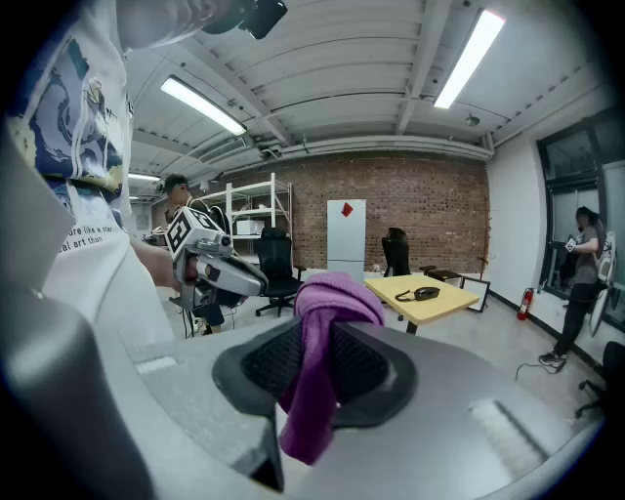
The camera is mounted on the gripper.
point column 184, row 248 depth (from camera): 17cm
closer one (point column 332, row 145, point column 195, row 167): Point column 332, row 145
point column 336, row 118 depth estimate: 185cm
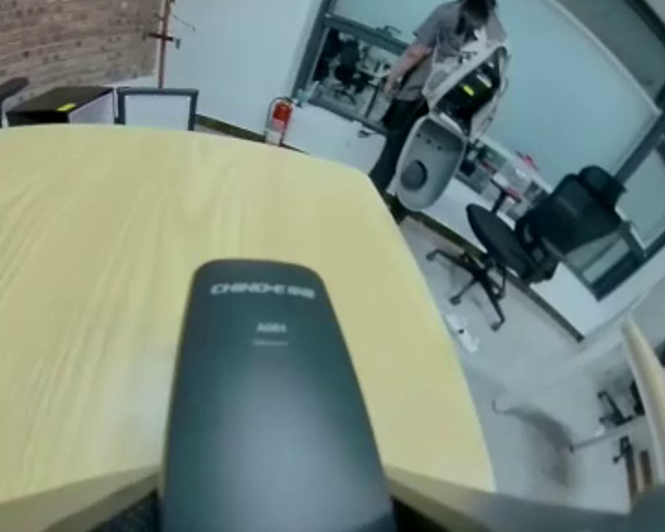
the phone handset @ column 275, row 446 depth (from camera): 6cm
closer one (point column 430, row 231, point column 507, row 262): Point column 507, row 262
point column 164, row 170 depth estimate: 23cm
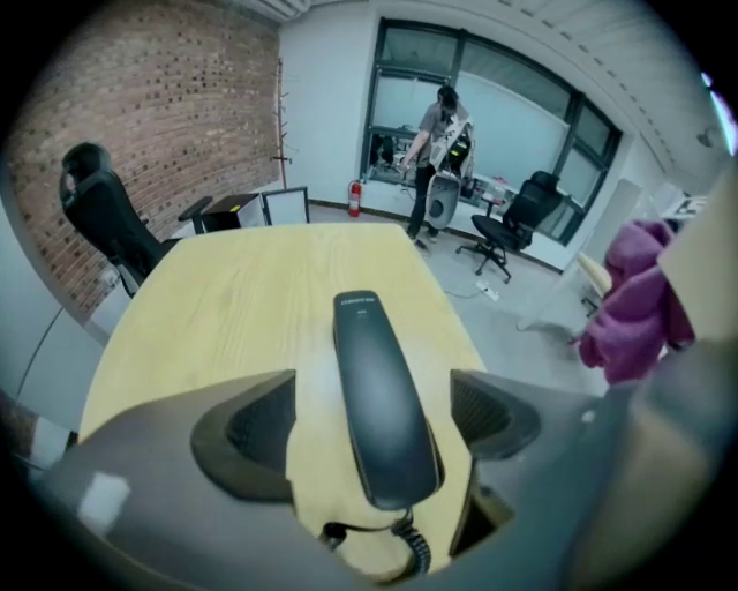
point column 328, row 257 depth (from camera): 32cm
closer one (point column 497, row 321, point column 329, row 215): Point column 497, row 321
point column 318, row 269 depth estimate: 29cm
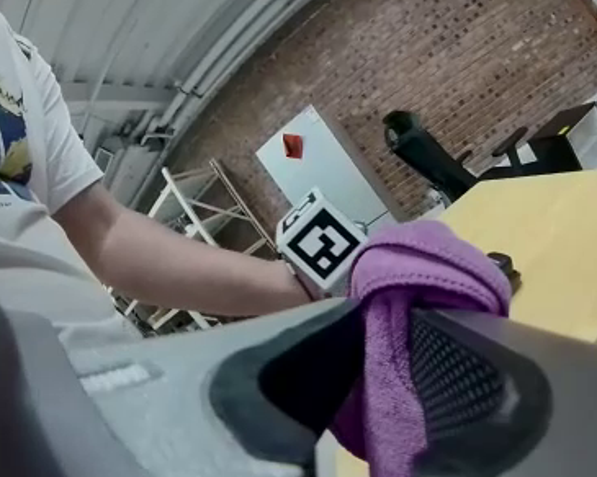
point column 466, row 35 depth (from camera): 115cm
closer one (point column 265, row 115, point column 507, row 25): Point column 507, row 25
point column 265, row 213 depth estimate: 256cm
